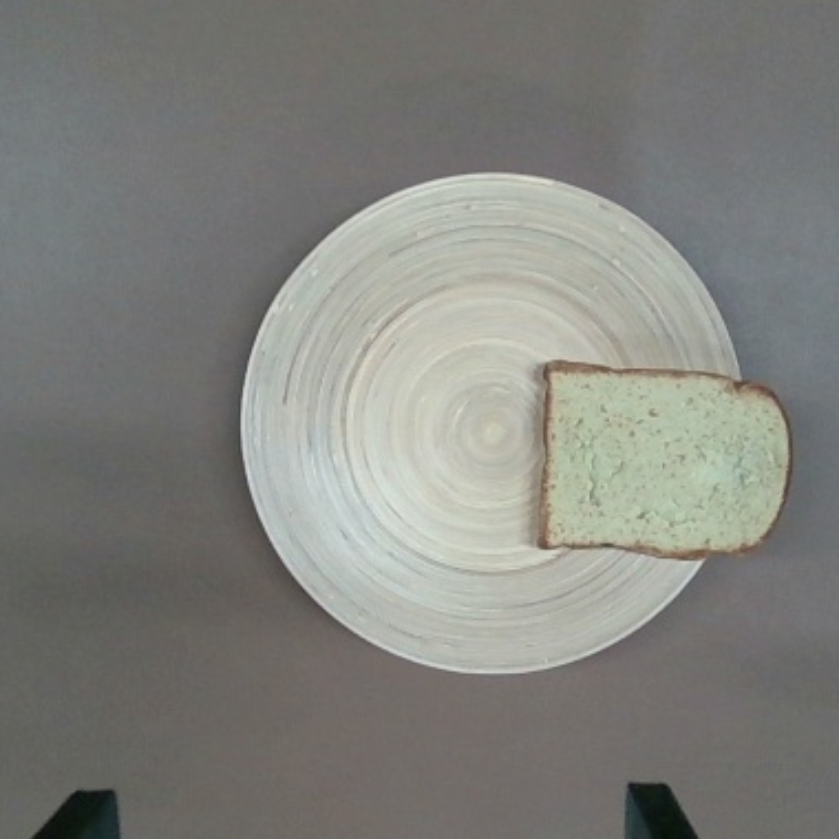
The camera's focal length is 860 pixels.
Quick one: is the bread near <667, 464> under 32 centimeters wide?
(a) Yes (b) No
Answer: (a) Yes
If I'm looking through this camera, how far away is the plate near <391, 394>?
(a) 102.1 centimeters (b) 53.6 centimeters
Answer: (b) 53.6 centimeters
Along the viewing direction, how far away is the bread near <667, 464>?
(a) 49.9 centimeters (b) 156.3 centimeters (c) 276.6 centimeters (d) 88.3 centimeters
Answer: (a) 49.9 centimeters
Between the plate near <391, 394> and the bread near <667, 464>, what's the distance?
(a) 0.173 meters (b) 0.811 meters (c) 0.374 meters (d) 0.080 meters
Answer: (a) 0.173 meters
